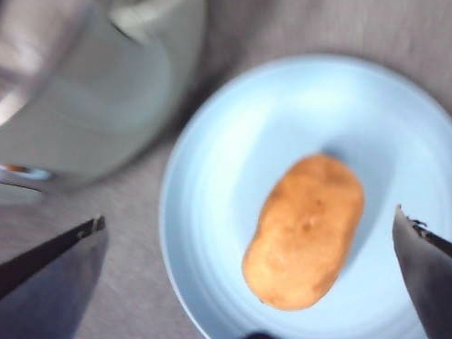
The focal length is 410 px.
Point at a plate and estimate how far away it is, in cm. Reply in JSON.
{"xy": [229, 159], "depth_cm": 29.1}
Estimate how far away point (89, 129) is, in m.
0.230
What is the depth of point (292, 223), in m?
0.230
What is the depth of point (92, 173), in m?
0.270
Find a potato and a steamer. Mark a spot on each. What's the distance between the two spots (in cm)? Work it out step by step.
Potato: pixel (306, 232), depth ~ 22.8 cm
Steamer: pixel (137, 67), depth ~ 22.6 cm
Offset in the image plane ~ 13.0 cm
Depth offset = 22.8 - 22.6 = 0.2 cm
Distance = sqrt(offset in the image plane**2 + depth offset**2) = sqrt(13.0**2 + 0.2**2) = 13.0 cm
